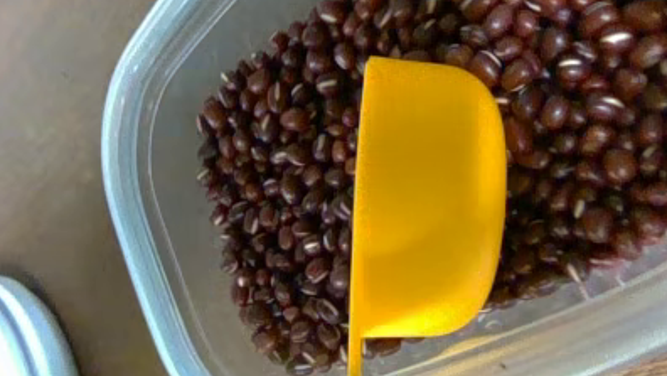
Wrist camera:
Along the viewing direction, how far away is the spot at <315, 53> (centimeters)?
Approx. 14.8 centimeters.
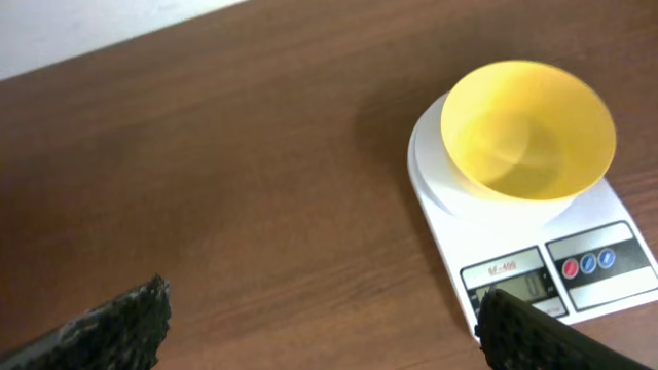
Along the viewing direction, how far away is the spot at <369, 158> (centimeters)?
Approx. 34.7 centimeters.
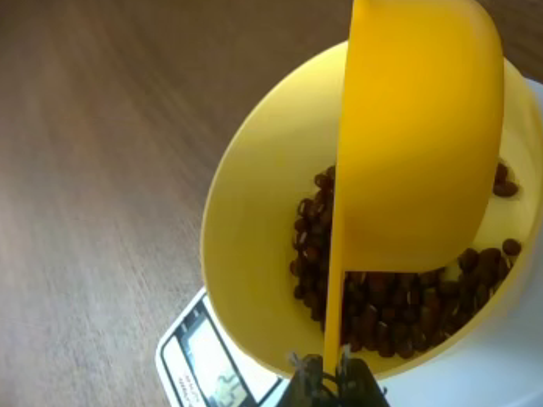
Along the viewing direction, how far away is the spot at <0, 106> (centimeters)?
Approx. 59.8 centimeters.
